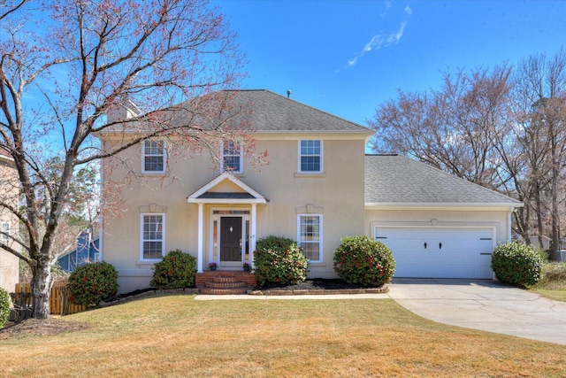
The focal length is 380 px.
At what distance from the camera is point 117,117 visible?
35.6ft

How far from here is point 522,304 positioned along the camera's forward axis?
10320 millimetres

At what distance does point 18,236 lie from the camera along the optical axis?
11758 millimetres

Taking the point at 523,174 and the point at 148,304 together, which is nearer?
the point at 148,304

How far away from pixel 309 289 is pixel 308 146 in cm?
531

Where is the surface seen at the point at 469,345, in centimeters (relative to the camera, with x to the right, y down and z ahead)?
(293, 246, 593)

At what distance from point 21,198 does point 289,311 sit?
810 cm

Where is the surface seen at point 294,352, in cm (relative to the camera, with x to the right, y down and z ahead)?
(17, 247, 568)

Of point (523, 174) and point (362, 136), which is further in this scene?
point (523, 174)

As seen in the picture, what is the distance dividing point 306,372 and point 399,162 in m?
14.8

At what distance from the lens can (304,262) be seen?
42.9ft

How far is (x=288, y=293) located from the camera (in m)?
12.1

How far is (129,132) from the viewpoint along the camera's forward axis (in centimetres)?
1381

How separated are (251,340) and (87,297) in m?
8.74

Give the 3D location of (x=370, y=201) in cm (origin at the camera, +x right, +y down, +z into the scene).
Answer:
(345, 49, 1477)

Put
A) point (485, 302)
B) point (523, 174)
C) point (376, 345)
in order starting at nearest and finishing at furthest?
point (376, 345)
point (485, 302)
point (523, 174)

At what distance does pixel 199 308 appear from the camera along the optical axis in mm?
10258

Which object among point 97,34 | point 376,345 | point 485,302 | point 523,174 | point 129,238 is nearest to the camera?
point 376,345

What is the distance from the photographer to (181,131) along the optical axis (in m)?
9.44

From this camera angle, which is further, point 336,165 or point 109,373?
point 336,165

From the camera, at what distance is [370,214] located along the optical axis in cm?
1499

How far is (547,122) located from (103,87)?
24.5 m

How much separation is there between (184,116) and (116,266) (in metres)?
6.09
